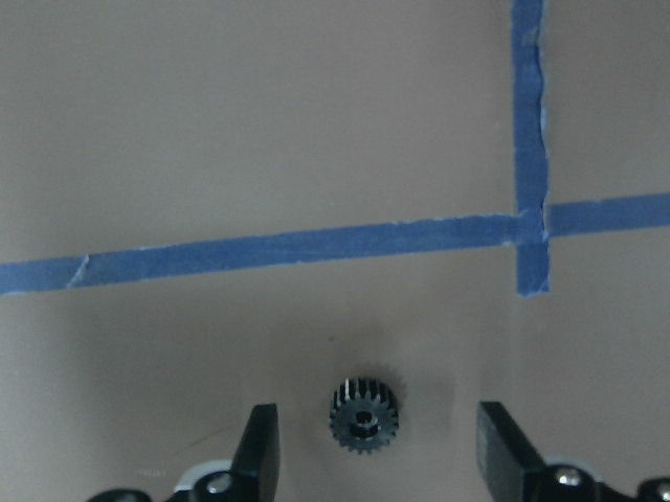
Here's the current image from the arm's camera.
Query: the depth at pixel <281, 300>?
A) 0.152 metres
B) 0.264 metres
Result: A
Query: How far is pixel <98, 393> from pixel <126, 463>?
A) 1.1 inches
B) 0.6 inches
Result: A
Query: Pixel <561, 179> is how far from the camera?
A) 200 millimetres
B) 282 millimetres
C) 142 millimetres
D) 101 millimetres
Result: C
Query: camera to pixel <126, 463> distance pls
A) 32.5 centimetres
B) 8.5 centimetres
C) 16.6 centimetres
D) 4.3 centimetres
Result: C
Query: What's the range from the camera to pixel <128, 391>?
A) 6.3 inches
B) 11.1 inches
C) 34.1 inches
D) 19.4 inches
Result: A
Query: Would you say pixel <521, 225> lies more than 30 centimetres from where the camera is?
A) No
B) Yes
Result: A
